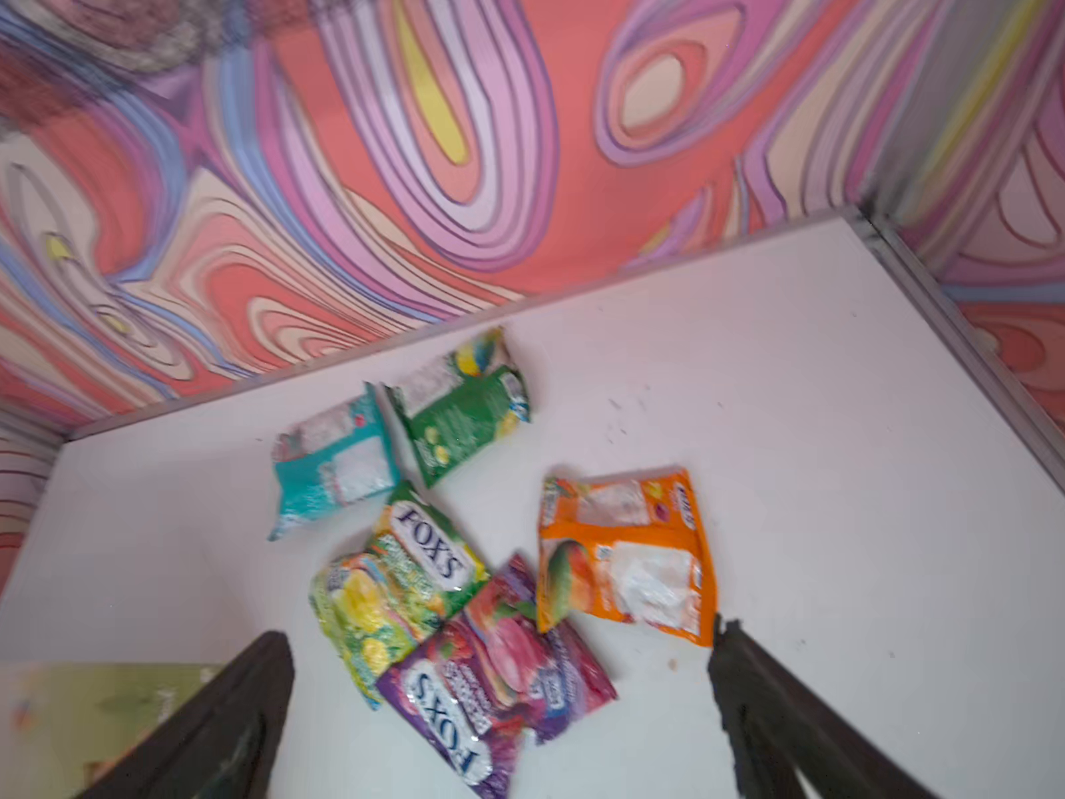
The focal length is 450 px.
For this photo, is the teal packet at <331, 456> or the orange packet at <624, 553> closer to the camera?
The orange packet

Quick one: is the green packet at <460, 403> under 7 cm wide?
No

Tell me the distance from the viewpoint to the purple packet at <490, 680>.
34.8 cm

